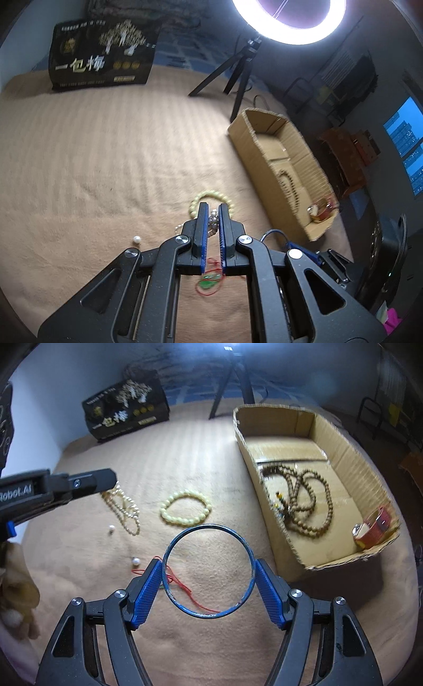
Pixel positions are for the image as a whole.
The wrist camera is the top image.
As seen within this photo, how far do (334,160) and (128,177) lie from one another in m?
1.795

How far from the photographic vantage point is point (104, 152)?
196 millimetres

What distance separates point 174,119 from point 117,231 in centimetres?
21.6

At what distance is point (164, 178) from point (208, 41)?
3.348ft

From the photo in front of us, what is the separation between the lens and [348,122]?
201.7 cm

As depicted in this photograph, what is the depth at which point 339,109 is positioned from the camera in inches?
71.77

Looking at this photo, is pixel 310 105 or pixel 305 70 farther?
pixel 310 105

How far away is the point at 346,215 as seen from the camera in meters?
1.054

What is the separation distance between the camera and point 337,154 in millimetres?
1291

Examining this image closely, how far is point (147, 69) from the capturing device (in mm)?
286

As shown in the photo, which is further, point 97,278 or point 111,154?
point 111,154

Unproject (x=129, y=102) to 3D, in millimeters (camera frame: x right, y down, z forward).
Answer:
(-156, -122, 266)

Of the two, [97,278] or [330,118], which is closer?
[97,278]

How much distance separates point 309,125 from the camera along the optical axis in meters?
1.607

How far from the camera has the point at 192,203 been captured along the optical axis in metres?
0.215

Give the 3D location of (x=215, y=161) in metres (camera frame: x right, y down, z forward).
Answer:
(0.007, -0.008, 0.277)

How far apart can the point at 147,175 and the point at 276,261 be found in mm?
191
